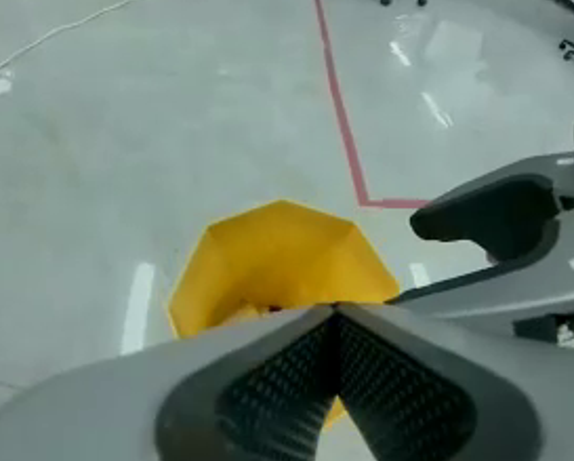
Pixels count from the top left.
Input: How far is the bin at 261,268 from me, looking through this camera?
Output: Roughly 47.5 centimetres.
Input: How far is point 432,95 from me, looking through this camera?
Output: Roughly 106.9 centimetres.
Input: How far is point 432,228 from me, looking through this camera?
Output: Roughly 20.1 centimetres.
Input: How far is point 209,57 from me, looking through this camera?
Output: Roughly 92.2 centimetres.
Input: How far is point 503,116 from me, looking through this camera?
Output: Roughly 111.6 centimetres.
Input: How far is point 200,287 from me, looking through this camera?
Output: Roughly 36.8 centimetres.
